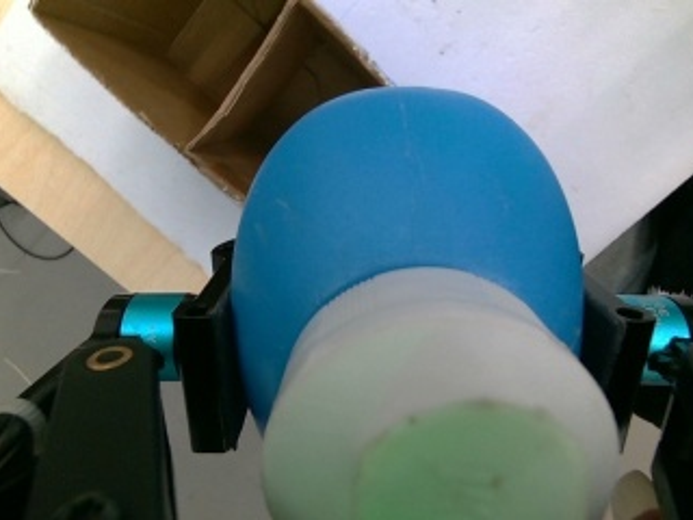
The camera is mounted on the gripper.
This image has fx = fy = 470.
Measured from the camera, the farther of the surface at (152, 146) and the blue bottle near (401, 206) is the surface at (152, 146).
